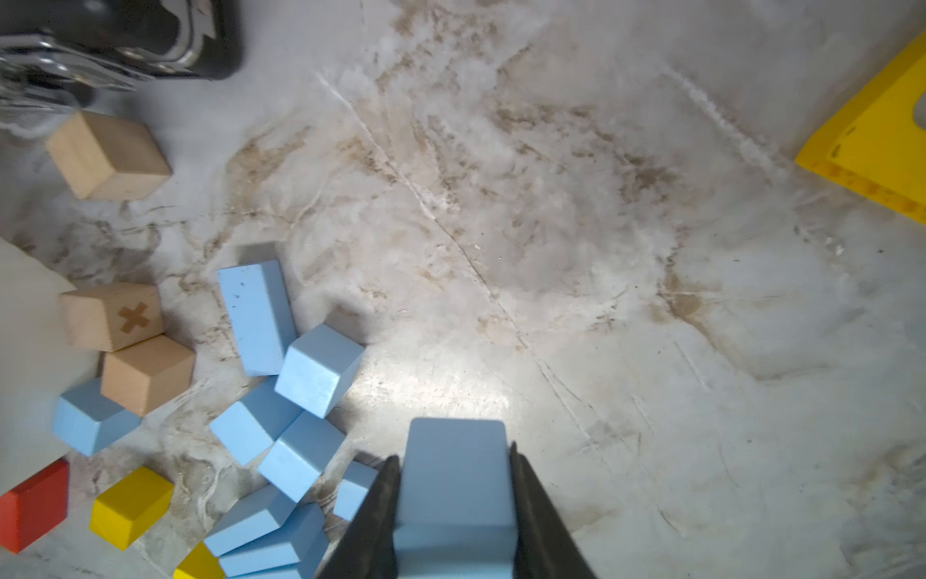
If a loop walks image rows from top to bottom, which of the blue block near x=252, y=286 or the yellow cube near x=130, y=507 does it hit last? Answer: the yellow cube
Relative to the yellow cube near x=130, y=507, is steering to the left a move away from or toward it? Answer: toward
